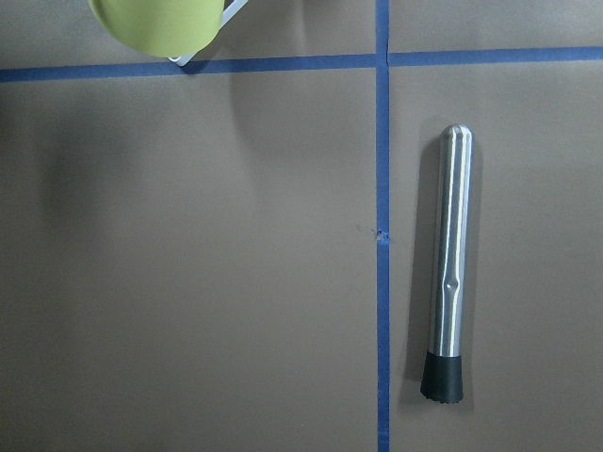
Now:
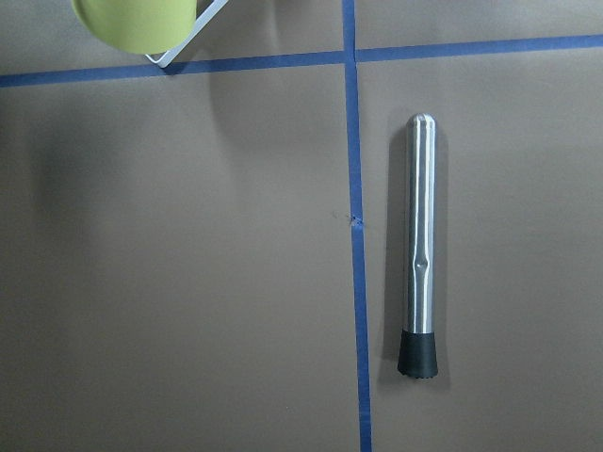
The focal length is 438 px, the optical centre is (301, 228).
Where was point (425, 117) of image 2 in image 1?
[461, 129]
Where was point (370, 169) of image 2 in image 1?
[399, 181]
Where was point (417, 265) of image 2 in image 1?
[447, 285]
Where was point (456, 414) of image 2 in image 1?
[478, 438]
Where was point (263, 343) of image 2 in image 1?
[280, 359]
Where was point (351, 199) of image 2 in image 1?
[378, 212]
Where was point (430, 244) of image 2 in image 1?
[461, 263]
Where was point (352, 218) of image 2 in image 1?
[378, 233]
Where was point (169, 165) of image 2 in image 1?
[185, 170]
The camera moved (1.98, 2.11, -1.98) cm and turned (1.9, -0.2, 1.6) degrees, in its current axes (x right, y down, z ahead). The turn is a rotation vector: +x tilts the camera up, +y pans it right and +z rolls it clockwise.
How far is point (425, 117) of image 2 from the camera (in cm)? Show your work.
Same point in image 1: (461, 129)
Lens distortion: small
Without the rotation = (461, 129) rotated by (-1.9, 0.2, -1.6) degrees = (459, 140)
Shift in x = 459 - 425 = 34 px
Pixels from centre = 459 - 301 = 158 px
Depth = (focal length · move right - pixels from centre · move ahead) / shift = (438 · 1.98 - 158 · (-1.98)) / 34 = (867.24 - (-312.84)) / 34 = 1180.08 / 34 = 34.7 cm
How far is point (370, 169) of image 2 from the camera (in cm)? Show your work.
Same point in image 1: (399, 181)
Lens distortion: small
Without the rotation = (399, 181) rotated by (-1.9, 0.2, -1.6) degrees = (399, 193)
Shift in x = 399 - 370 = 29 px
Pixels from centre = 399 - 301 = 98 px
Depth = (focal length · move right - pixels from centre · move ahead) / shift = (438 · 1.98 - 98 · (-1.98)) / 29 = (867.24 - (-194.04)) / 29 = 1061.28 / 29 = 36.6 cm
